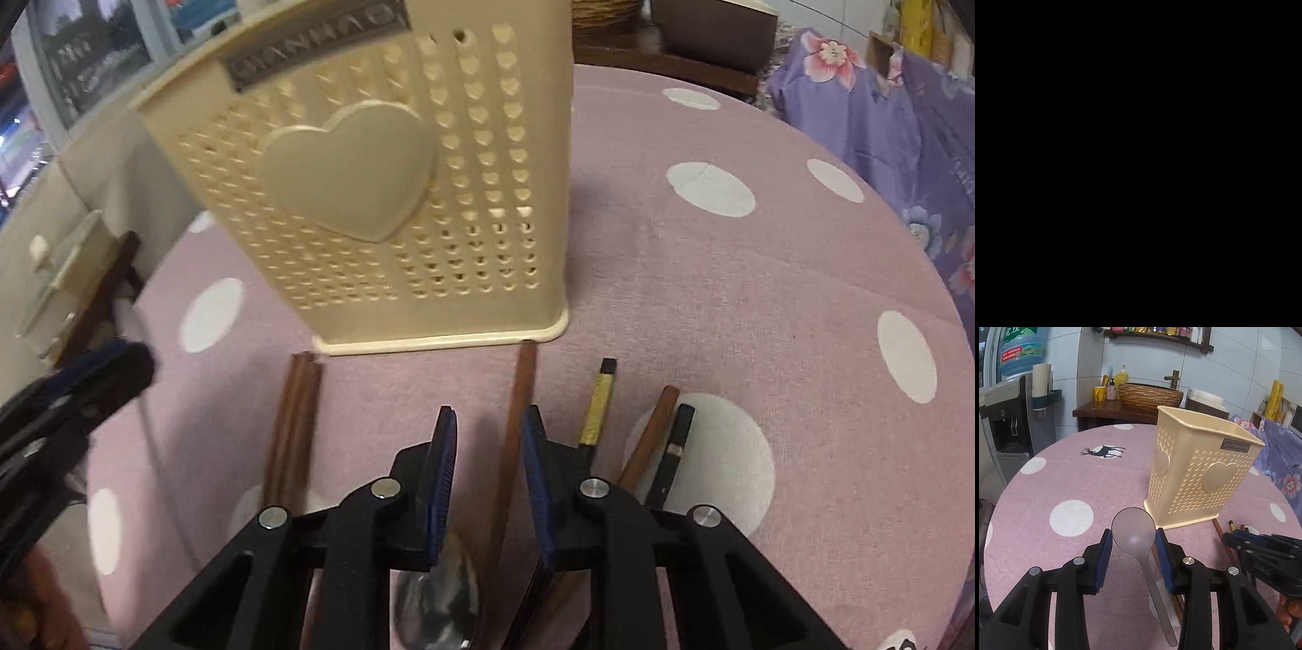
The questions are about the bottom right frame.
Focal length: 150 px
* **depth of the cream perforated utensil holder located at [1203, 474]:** 0.155 m.
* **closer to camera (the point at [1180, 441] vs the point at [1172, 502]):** The point at [1180, 441].
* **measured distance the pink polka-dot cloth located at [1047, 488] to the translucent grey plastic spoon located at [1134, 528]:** 0.205 m.
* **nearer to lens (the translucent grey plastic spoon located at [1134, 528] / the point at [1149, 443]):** The translucent grey plastic spoon located at [1134, 528].
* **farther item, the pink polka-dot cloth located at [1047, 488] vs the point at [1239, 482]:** The pink polka-dot cloth located at [1047, 488].
